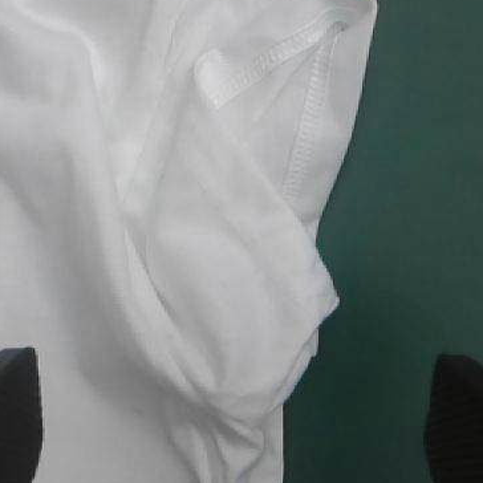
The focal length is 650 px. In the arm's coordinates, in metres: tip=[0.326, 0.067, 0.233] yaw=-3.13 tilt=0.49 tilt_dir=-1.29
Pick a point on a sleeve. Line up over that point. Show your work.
Sleeve: pixel (303, 56)
Going straight down, the gripper lands at: (276, 346)
Error right in the picture ~ 0.008 m
Error up in the picture ~ 0.115 m
Picture right, in the arm's axes = (cos(yaw), sin(yaw)) = (cos(-3.13), sin(-3.13)) = (-1.000, -0.012)
Picture up, in the arm's axes = (-sin(yaw), cos(yaw)) = (0.012, -1.000)
Move = error right * picture right + error up * picture up = 0.008 * (-1.000, -0.012) + 0.115 * (0.012, -1.000) = (-0.007, -0.115) m
Goal = tip + move = (0.326, 0.067) + (-0.007, -0.115) = (0.319, -0.048) m
Length of the move = sqrt((-0.007)**2 + (-0.115)**2) = 0.115 m
Lined up before the move (within 0.02 m)? 0.115 >= 0.02, so no
